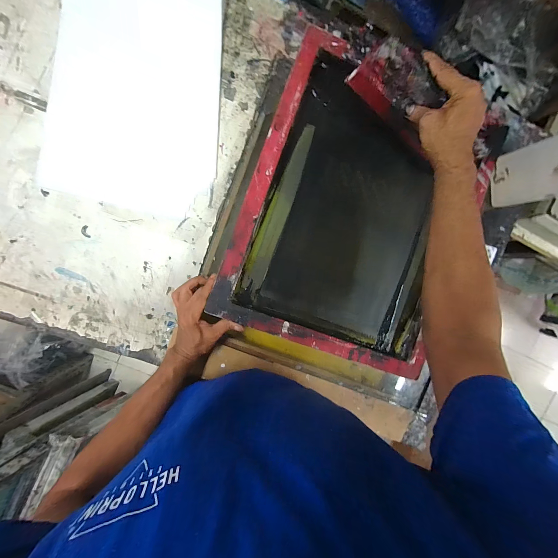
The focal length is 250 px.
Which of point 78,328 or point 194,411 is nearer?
point 194,411

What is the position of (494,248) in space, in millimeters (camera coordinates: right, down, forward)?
(452, -64, 531)

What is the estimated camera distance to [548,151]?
0.41 metres

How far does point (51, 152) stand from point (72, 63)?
0.15 m

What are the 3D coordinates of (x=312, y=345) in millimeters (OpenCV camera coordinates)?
(58, 117, 445)

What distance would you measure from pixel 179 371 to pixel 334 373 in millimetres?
305

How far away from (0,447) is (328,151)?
1.26 metres

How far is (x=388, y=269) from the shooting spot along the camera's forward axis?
1.637 feet

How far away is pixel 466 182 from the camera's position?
0.32 m

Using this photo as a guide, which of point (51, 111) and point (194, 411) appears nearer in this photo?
point (194, 411)

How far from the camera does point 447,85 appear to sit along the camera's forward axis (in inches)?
12.72

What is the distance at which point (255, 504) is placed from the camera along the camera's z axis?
181 mm

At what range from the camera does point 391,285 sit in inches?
19.56

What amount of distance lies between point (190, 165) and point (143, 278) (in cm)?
22.6

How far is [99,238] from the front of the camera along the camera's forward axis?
1.521ft

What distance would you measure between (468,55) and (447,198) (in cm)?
48.3

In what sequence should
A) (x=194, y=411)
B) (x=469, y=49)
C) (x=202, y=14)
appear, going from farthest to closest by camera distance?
(x=469, y=49) > (x=202, y=14) > (x=194, y=411)

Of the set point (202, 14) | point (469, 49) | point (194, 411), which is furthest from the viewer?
point (469, 49)

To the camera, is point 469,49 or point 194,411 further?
point 469,49

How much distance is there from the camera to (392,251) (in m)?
0.49

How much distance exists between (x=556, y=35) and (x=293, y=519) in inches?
34.19

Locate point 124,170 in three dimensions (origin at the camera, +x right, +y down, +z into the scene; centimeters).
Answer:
(-27.5, -19.4, 45.2)

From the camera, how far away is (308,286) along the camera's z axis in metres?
0.48
